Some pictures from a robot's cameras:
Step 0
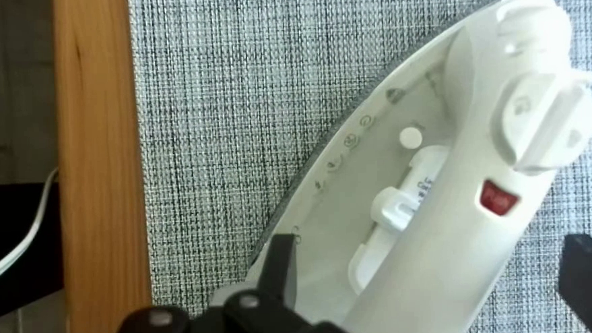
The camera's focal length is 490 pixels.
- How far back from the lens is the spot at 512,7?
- It's 18.6 centimetres away.
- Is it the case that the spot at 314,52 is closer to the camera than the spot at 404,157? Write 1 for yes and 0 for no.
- 0
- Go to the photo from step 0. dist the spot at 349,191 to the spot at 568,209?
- About 12.6 centimetres apart.
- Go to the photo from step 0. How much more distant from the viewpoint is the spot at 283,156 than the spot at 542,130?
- 11.2 centimetres, approximately.
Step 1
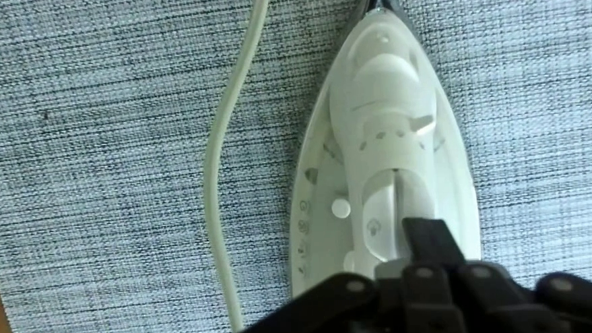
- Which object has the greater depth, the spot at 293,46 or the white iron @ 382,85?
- The spot at 293,46 is the more distant one.
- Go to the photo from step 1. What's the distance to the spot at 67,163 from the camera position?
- I'd say 32.0 centimetres.
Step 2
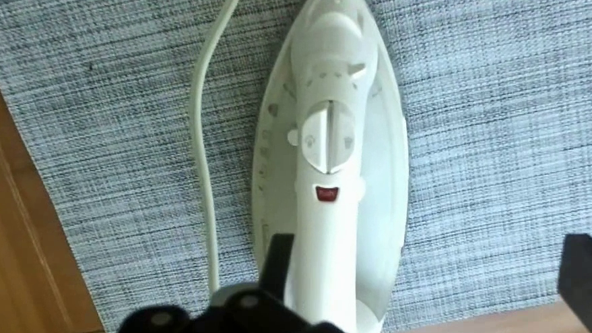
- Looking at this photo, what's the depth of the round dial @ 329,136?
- It's roughly 28.0 centimetres from the lens.
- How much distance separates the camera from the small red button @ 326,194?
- Roughly 28.0 centimetres from the viewpoint.
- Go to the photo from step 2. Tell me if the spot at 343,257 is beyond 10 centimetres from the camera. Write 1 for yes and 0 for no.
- 1
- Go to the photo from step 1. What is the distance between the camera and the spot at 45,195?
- About 32.7 centimetres from the camera.
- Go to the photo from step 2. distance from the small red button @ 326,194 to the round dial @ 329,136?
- I'd say 3.3 centimetres.
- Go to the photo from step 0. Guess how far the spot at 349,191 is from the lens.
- I'd say 22.3 centimetres.
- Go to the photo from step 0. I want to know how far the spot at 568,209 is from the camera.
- Roughly 25.4 centimetres.
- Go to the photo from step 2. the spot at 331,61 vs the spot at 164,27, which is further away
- The spot at 164,27 is the more distant one.
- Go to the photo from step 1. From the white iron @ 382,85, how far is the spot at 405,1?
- I get 7.0 centimetres.
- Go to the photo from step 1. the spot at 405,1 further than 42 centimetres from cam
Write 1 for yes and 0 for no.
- 0
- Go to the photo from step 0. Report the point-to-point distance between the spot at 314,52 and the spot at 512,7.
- They're about 10.1 centimetres apart.
